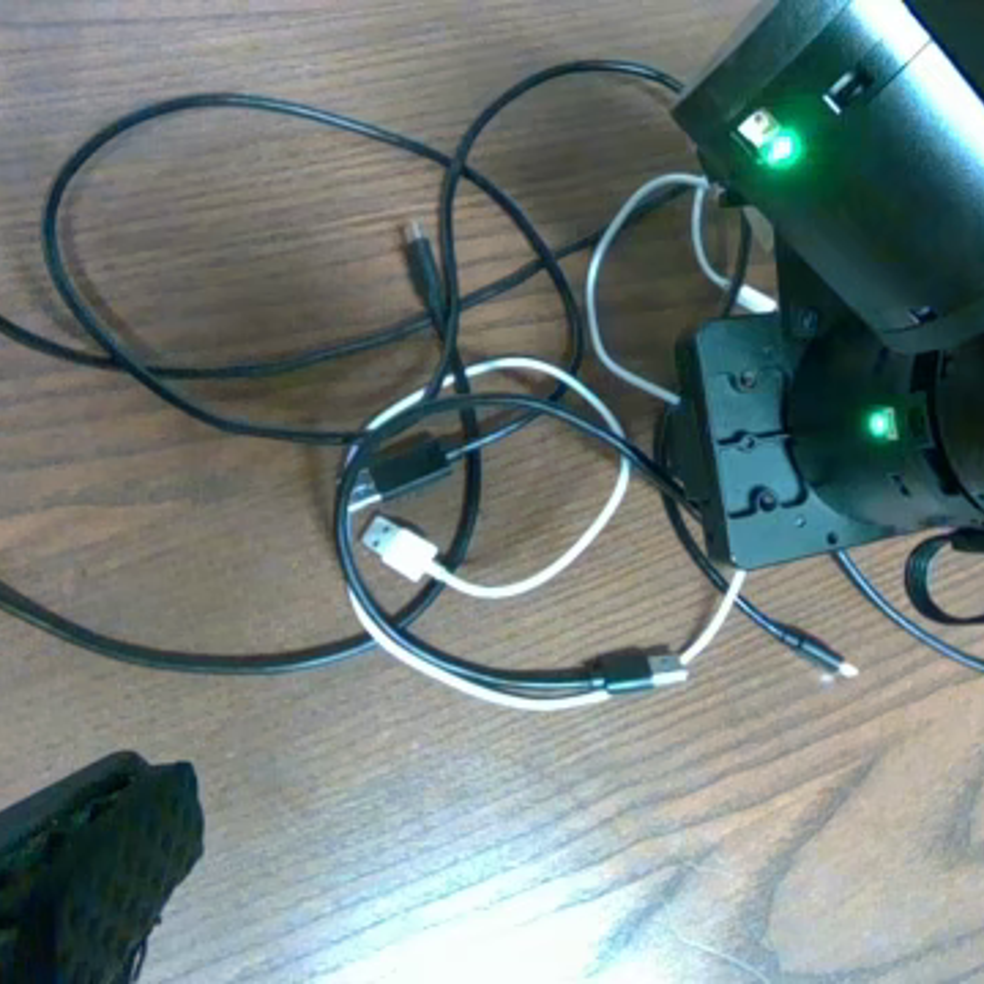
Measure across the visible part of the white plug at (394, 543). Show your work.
True size ≈ 2.5 cm
Opposite edges: (370, 528), (429, 567)
Size in the image = √((429 − 370)² + (567 − 528)²) = 71 px
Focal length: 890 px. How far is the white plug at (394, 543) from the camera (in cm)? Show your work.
Distance from the camera = focal length × true size / size in the image = 890 × 2.5 / 71 = 31.3 cm
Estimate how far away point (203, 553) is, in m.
0.300
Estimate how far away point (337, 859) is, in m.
0.286
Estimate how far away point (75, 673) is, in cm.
28.0
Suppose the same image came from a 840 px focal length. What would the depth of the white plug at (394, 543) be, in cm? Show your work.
Distance from the camera = focal length × true size / size in the image = 840 × 2.5 / 71 = 29.6 cm
